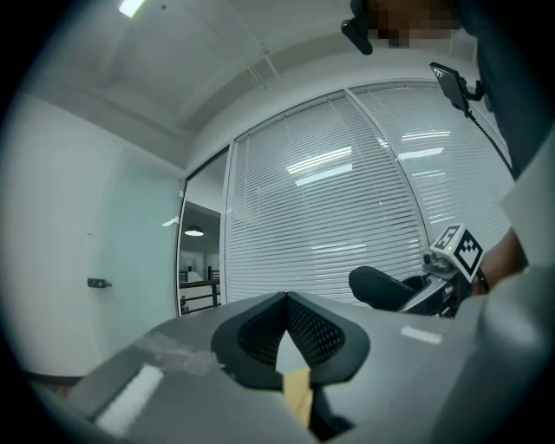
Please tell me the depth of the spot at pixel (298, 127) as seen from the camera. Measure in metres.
0.821 m
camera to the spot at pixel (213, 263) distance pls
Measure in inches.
99.8 in
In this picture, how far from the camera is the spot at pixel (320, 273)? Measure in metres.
0.570 m
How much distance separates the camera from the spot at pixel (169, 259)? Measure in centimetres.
115.7 cm
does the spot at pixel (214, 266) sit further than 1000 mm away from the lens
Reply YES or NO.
YES
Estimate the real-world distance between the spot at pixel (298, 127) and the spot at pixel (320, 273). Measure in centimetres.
96.2 cm
